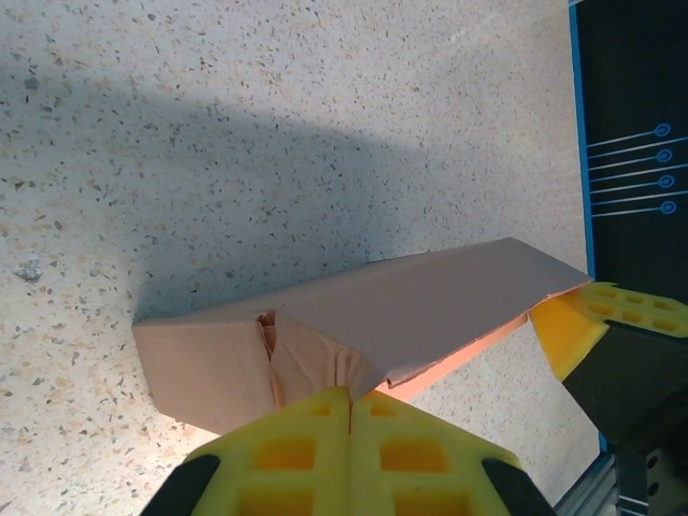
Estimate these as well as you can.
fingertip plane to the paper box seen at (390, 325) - 2.3 cm
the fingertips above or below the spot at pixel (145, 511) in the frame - Above
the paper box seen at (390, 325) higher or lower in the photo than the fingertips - Higher
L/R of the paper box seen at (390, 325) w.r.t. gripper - Right
